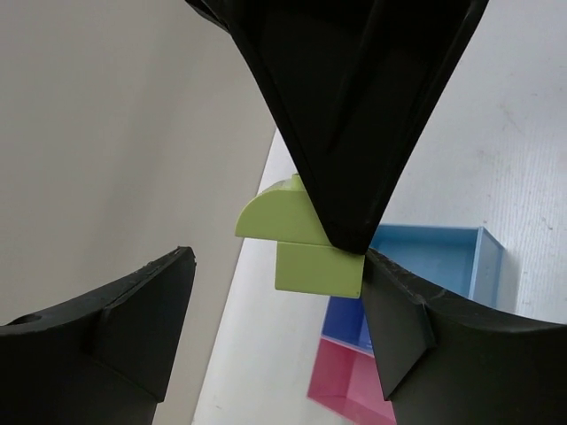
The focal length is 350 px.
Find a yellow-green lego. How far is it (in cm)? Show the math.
Location: (280, 214)
Edge pixels: (257, 195), (339, 296)
Span in the image = sqrt((339 - 257)**2 + (296 - 195)**2) = 130 px
True span ~ 4.7 cm
Distance from the camera = focal length * true span / span in the image = 350 * 4.7 / 130 = 12.7 cm
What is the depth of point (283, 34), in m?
0.100
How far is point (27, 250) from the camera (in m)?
0.486
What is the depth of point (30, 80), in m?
0.485
